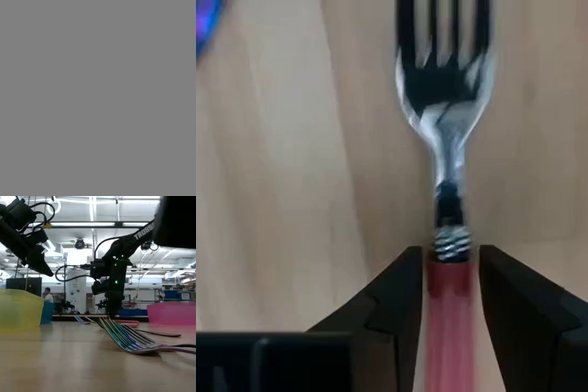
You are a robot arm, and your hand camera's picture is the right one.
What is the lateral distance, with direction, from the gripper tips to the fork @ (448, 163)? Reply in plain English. Best guess: 0.3 cm left.
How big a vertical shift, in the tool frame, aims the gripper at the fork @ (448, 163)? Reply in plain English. Moving 3.0 cm up aligns it.
